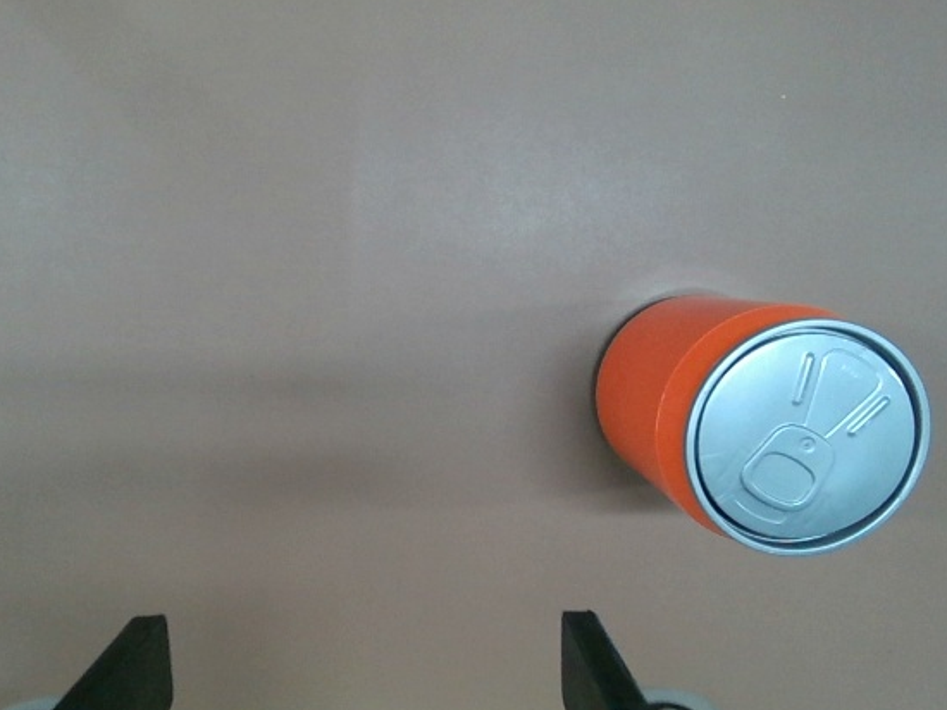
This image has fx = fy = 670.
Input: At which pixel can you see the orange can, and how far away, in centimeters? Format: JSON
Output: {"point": [718, 412], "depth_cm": 44.4}
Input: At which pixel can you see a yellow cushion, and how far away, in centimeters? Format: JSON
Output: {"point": null, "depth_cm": null}
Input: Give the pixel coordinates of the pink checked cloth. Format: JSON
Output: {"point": null}
